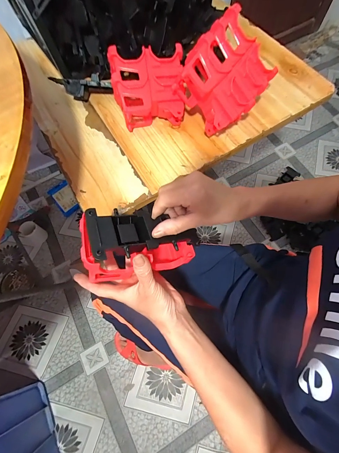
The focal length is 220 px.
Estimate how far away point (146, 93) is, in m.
0.413
